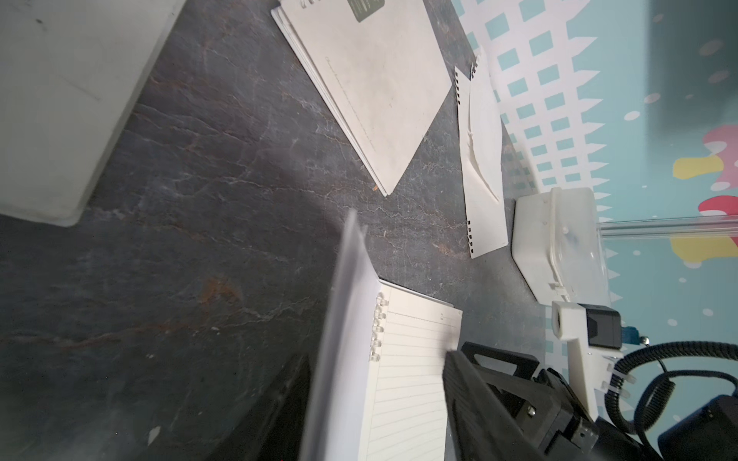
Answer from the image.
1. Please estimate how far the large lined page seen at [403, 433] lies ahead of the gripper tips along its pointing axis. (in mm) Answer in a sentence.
Along the tool axis, the large lined page seen at [403, 433] sits beyond the tool tip by 65 millimeters.
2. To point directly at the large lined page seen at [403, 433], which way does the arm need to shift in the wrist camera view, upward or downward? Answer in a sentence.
Seen from the hand camera, aiming at the large lined page seen at [403, 433] calls for a shift down.
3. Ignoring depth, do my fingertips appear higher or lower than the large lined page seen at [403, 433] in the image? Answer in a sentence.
The fingertips are higher in the image.
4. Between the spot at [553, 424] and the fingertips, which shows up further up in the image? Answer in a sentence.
In the image, the fingertips appear further up.
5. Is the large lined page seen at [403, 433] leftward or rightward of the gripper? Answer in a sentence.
To line up with the large lined page seen at [403, 433], the gripper must shift right.
